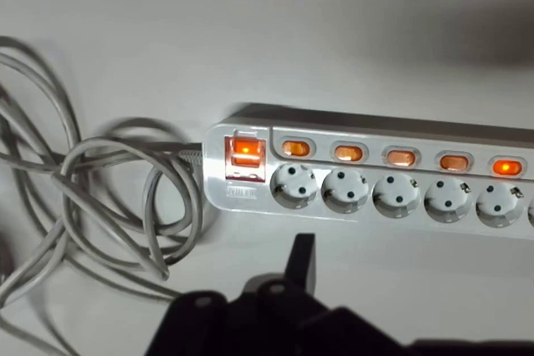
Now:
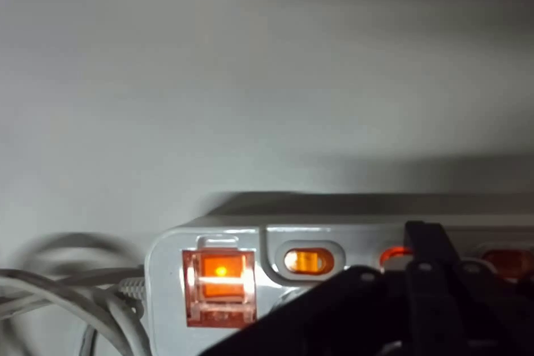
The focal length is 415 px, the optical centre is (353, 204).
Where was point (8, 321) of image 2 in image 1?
[96, 172]
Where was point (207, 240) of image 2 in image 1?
[239, 132]
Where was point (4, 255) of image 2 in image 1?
[91, 128]
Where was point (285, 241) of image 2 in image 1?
[283, 136]
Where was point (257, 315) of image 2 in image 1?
[266, 175]
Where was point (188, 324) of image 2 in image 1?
[226, 178]
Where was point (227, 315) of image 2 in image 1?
[248, 174]
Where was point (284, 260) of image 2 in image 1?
[282, 146]
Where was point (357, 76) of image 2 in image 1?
[329, 37]
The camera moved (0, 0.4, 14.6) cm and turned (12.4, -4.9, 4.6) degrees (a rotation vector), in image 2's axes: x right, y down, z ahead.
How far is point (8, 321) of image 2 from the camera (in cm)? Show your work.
Match in image 1: (96, 172)
Lens distortion: small
Corrected for the turn = (96, 172) rotated by (-12.4, 4.9, -4.6) degrees = (142, 280)
Parallax in x = 142 - 8 = 134 px
Pixels from centre = 142 - 353 = -211 px
Depth = (focal length · move right - pixels from centre · move ahead) / parallax = (415 · 0 - (-211) · 14.6) / 134 = (0 - (-3080.6)) / 134 = 3080.6 / 134 = 23.0 cm
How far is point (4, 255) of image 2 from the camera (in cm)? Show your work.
Match in image 1: (91, 128)
Lens distortion: small
Corrected for the turn = (91, 128) rotated by (-12.4, 4.9, -4.6) degrees = (139, 239)
Parallax in x = 139 - 4 = 135 px
Pixels from centre = 139 - 353 = -214 px
Depth = (focal length · move right - pixels from centre · move ahead) / parallax = (415 · 0 - (-214) · 14.6) / 135 = (0 - (-3124.4)) / 135 = 3124.4 / 135 = 23.1 cm
